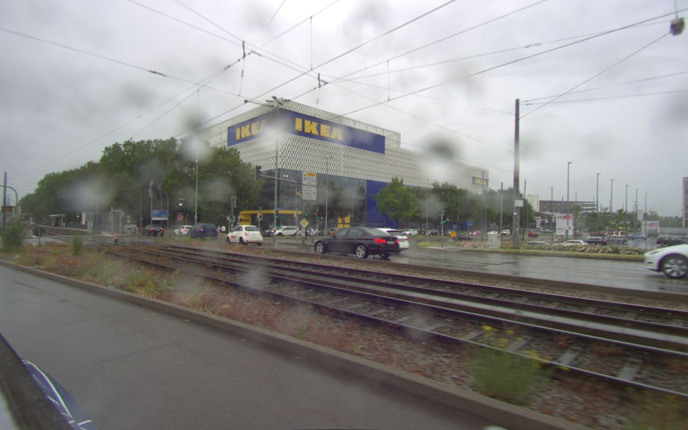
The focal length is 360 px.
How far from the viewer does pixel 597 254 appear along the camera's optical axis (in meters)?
21.3

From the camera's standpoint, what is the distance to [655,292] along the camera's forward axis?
25.9ft

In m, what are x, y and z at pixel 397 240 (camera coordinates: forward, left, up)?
(15.57, -2.57, -1.12)

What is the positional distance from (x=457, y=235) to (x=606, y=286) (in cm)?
4828

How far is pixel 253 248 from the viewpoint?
22.1 m

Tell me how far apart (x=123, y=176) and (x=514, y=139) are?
7534 cm

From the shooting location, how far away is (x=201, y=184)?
69.9 m

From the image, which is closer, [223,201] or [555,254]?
[555,254]

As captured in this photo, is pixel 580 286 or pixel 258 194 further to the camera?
pixel 258 194

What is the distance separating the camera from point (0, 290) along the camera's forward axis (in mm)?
8091

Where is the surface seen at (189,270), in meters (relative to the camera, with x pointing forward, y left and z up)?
(13.95, 5.84, -2.16)

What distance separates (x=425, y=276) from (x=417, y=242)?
8405mm

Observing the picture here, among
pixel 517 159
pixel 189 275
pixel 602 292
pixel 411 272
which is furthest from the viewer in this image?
pixel 517 159

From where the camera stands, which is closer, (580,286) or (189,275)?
(580,286)

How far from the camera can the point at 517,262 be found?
92.7ft

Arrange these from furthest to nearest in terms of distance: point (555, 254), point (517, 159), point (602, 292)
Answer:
point (517, 159)
point (555, 254)
point (602, 292)

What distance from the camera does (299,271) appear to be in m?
12.6

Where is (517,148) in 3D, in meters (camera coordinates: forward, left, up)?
(28.71, -14.35, 5.08)

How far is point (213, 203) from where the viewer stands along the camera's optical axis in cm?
6652

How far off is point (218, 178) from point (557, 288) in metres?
68.6

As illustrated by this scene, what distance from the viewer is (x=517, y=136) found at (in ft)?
94.4

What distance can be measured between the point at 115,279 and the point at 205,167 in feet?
201

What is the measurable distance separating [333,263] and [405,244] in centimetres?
331
